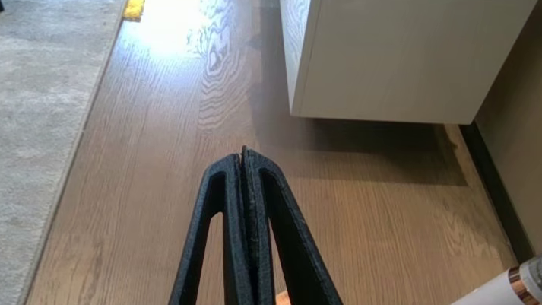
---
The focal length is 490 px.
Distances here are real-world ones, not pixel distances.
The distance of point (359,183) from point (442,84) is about 25.6 cm.
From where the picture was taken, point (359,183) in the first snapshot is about 108.9 cm away.
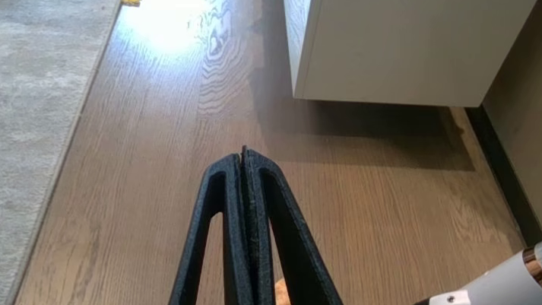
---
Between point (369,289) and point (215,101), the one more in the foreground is point (369,289).
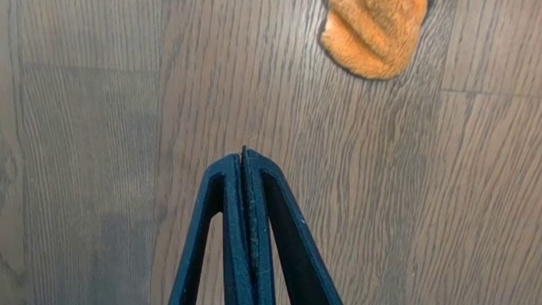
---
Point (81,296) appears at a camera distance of 46.8 cm.
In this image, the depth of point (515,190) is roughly 49.0 cm.
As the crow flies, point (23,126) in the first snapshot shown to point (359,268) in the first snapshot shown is 81.4 cm.
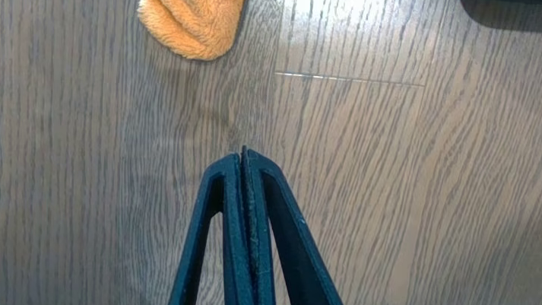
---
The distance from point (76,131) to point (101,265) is 13.3 cm.
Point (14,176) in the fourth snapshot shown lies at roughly 41.4 cm from the camera.
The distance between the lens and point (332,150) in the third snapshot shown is 46.2 cm.
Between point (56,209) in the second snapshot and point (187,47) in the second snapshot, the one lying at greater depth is point (187,47) in the second snapshot.
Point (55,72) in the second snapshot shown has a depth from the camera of 117.1 cm.
